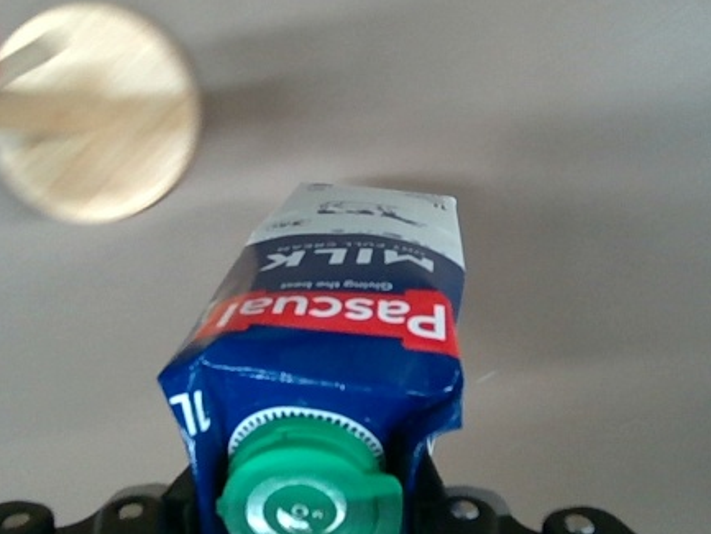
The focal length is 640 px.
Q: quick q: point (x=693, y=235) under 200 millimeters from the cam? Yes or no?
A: No
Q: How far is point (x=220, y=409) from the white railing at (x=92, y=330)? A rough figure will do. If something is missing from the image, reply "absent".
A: absent
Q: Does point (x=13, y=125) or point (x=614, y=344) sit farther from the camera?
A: Point (x=614, y=344)
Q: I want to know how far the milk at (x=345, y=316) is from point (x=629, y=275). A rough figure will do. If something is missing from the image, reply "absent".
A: 299 millimeters
